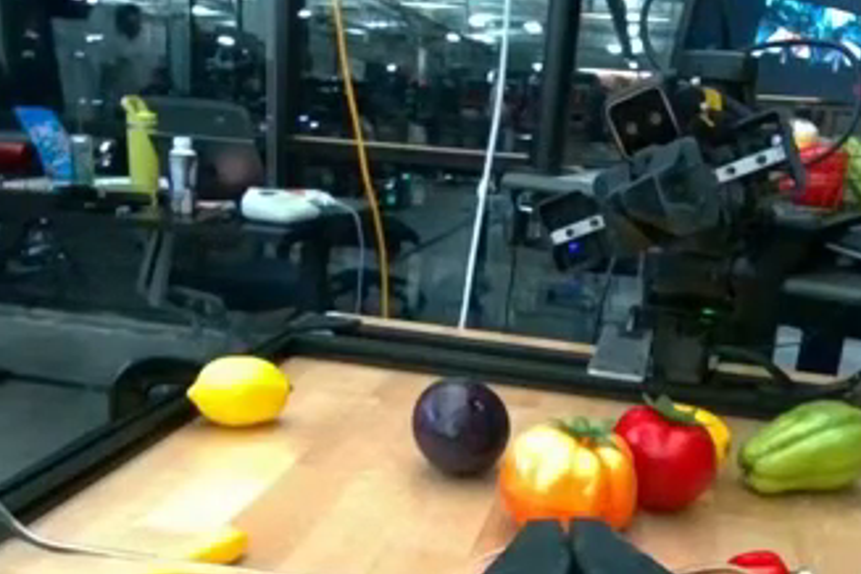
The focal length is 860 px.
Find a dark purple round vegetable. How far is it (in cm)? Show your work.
Location: (459, 409)
Edge pixels: (414, 427), (509, 427)
Size in the image = 509 - 414 = 95 px
Real size ≈ 6.2 cm
Distance = focal length × real size / size in the image = 860 × 6.2 / 95 = 56.1 cm
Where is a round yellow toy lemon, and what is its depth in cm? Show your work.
Location: (240, 385)
Edge pixels: (188, 391), (288, 391)
Size in the image = 288 - 188 = 100 px
Real size ≈ 6.9 cm
Distance = focal length × real size / size in the image = 860 × 6.9 / 100 = 59.3 cm
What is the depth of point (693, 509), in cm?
54.1
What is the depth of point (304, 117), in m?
2.86
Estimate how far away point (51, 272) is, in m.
3.15
